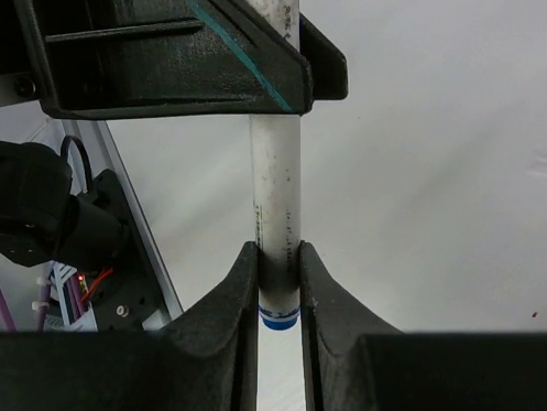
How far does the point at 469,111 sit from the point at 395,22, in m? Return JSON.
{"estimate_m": 0.128}
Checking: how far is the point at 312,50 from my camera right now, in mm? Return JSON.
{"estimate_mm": 120}
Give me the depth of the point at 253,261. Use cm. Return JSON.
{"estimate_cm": 12.7}
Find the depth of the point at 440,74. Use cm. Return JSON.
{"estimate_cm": 34.4}
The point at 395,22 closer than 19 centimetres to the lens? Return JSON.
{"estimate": false}
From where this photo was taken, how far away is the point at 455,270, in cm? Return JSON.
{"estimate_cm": 27.8}
